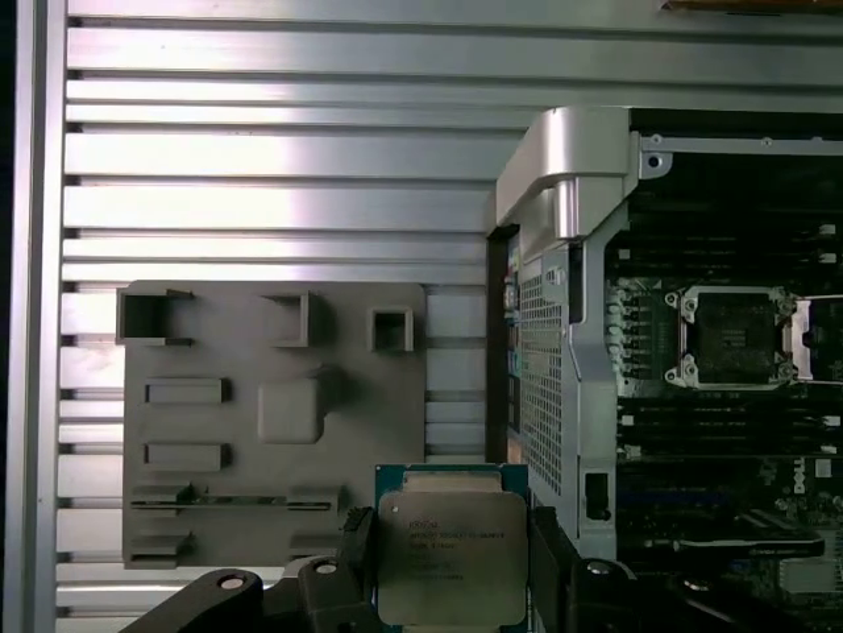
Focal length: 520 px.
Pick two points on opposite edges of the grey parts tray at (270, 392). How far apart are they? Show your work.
True size ≈ 21.5 cm
Edge pixels: (125, 423), (423, 423)
Size in pixels = 423 - 125 = 298 px
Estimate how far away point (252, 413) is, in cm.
37.8
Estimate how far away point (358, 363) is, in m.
0.38
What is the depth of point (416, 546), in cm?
14.9
